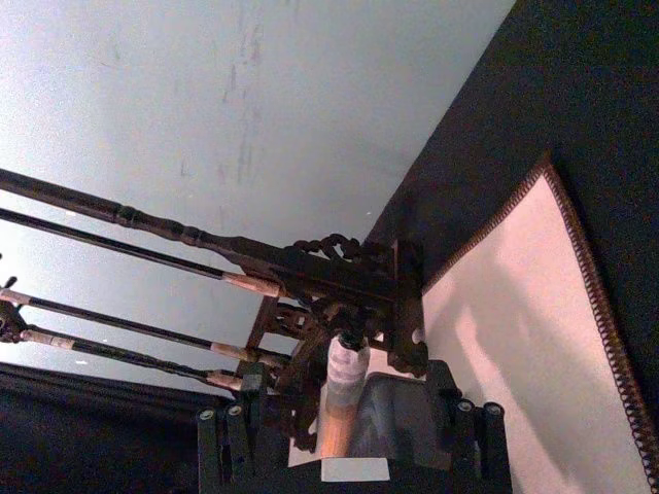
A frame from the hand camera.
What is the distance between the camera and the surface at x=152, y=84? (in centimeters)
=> 35.6 centimeters
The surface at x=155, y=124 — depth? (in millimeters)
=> 390 millimeters
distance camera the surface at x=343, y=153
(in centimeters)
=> 39.6 centimeters
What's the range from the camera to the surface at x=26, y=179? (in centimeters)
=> 23.8 centimeters
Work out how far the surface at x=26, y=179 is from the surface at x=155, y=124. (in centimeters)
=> 17.2 centimeters
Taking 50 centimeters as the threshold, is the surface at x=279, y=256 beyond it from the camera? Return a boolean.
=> false
